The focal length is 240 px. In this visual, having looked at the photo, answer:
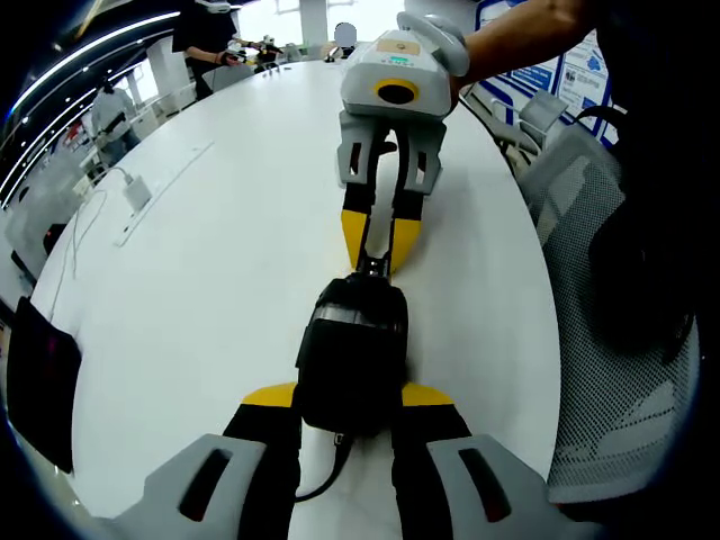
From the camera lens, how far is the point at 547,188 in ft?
0.911

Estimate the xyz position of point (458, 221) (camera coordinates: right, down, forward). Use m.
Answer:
(0.123, -0.063, 0.253)

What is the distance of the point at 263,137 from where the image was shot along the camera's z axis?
1.266 feet

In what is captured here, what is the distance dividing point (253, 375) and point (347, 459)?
0.097m

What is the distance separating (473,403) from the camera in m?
0.153

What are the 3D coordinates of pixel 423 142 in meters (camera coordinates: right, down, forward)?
(0.057, -0.106, 0.163)

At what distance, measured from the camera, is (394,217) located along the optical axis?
186 mm

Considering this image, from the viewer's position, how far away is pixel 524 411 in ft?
0.469

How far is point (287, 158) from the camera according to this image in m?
0.330

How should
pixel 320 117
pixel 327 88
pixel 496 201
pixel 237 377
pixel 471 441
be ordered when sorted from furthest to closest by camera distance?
pixel 327 88 → pixel 320 117 → pixel 496 201 → pixel 237 377 → pixel 471 441

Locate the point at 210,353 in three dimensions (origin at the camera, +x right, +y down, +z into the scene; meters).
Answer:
(-0.124, 0.069, 0.173)

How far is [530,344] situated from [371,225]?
0.673 feet

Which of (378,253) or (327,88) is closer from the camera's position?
(378,253)

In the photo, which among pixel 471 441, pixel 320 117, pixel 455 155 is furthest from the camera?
pixel 320 117

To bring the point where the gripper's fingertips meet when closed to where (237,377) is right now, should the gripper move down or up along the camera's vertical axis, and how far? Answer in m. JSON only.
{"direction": "down", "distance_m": 0.024}

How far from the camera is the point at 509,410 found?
0.478 ft

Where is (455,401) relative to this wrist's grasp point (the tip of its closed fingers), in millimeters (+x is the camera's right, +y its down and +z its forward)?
(77, 40, 40)

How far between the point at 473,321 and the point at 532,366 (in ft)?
0.264

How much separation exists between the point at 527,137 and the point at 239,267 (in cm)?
214.5

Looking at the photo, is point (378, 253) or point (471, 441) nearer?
point (471, 441)

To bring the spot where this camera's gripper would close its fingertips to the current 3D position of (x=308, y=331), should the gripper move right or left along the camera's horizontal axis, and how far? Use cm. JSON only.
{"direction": "left", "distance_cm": 2.1}

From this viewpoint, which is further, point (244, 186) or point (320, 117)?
point (320, 117)

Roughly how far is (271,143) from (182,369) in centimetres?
38.2

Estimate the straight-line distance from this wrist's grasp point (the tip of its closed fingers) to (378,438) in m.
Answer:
0.064

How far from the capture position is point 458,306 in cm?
19.8

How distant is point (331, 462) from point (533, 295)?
0.814 feet

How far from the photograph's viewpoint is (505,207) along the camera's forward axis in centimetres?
27.2
